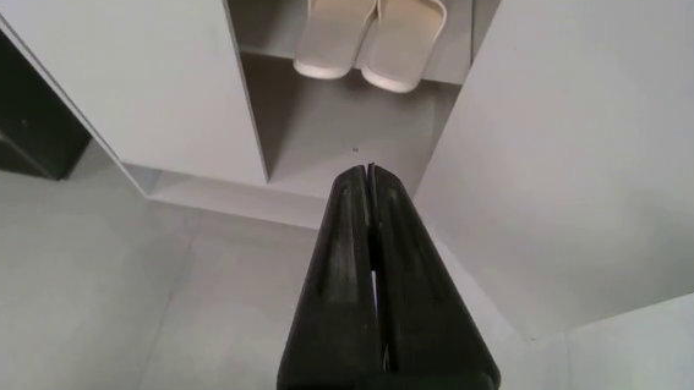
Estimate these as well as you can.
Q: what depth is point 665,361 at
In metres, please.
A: 0.782 metres
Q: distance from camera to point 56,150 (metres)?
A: 0.829 metres
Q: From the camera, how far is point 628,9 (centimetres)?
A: 29.1 centimetres
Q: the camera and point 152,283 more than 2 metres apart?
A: no
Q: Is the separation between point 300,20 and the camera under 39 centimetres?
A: no
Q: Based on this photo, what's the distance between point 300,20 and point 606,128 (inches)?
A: 16.8 inches
